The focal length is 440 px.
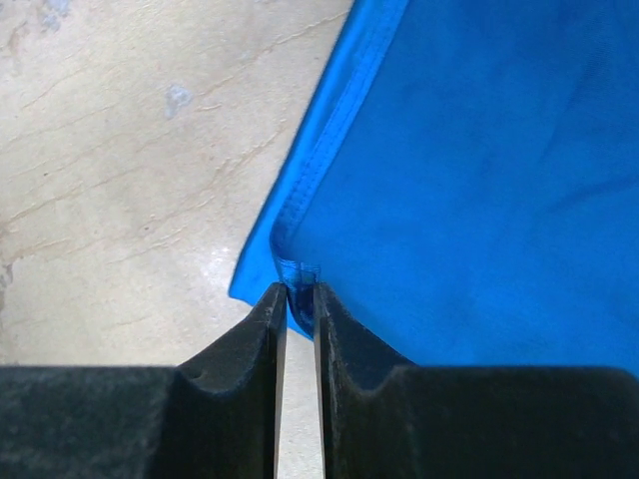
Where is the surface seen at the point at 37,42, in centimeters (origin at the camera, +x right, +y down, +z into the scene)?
(-16.8, -11.8, 25.2)

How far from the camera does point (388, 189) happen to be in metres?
0.184

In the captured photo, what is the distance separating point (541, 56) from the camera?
0.557ft

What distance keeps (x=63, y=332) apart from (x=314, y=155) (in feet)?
0.545

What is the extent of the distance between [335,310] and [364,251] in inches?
2.93

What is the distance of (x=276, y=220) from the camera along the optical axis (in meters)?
0.197

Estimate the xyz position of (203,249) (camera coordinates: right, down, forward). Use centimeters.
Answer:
(-5.6, 0.5, 20.8)

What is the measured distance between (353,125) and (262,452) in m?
0.147

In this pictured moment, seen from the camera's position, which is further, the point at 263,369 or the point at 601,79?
the point at 601,79

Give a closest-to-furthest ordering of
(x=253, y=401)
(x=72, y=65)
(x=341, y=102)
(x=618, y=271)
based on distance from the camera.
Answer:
(x=253, y=401) → (x=618, y=271) → (x=341, y=102) → (x=72, y=65)

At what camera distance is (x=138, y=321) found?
215 millimetres

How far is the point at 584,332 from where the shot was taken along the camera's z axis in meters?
0.162

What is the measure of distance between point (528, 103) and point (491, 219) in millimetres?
47

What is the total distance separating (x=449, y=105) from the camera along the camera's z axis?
0.179 m

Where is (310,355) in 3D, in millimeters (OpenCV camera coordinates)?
(-4, 51, 188)

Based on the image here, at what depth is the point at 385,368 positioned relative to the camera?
3.00 inches

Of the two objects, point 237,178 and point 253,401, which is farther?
point 237,178

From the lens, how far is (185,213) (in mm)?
212

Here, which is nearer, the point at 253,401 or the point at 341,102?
the point at 253,401

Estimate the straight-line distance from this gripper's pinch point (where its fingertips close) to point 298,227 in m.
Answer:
0.051

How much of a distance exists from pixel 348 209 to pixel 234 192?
5.7 centimetres

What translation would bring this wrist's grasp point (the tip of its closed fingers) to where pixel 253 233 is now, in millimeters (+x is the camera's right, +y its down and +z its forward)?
(-24, -21, 51)

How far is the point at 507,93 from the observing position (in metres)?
0.173

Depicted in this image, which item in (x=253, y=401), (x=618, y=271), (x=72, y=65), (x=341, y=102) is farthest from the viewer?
(x=72, y=65)

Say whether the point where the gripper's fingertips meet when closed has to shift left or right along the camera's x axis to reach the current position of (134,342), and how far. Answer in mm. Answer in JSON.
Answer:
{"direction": "left", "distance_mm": 87}

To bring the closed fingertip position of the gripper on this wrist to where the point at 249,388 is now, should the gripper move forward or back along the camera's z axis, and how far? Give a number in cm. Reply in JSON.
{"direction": "back", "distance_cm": 8.9}
